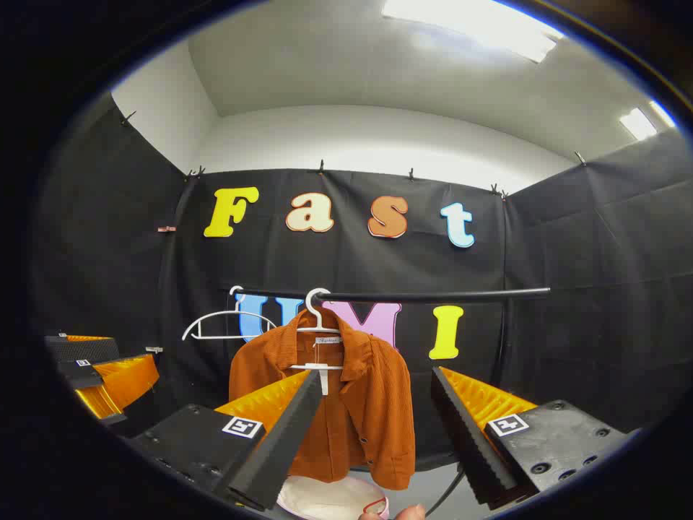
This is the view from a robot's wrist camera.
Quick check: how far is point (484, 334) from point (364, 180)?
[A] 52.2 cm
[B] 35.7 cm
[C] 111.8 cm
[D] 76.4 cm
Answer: C
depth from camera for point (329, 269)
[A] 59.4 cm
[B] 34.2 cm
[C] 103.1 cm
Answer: C
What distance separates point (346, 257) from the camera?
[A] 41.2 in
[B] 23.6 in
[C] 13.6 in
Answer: A
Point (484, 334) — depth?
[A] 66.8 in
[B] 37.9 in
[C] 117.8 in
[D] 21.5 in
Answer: B
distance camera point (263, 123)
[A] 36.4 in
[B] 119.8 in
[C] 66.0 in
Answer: C
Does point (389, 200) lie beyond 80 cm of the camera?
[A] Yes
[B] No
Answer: A
